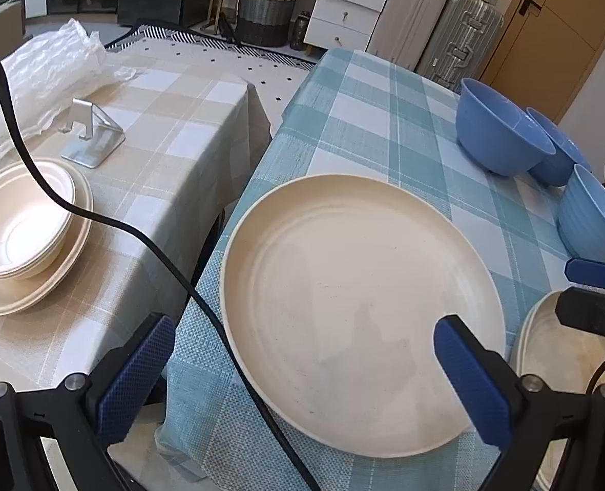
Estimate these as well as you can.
Question: Measure how far the point at <462, 170> and the point at <522, 59> are from each other. Report lengths in centimeters. A rough figure will do.
Answer: 281

Question: Which of the large cream plate at pixel <358, 313> or the point at <137, 349> is the shorter distance from the camera?
Answer: point at <137, 349>

Question: Report the depth value at the point at <393, 133>. Report lengths in centimeters. A rough figure will do.
Answer: 43

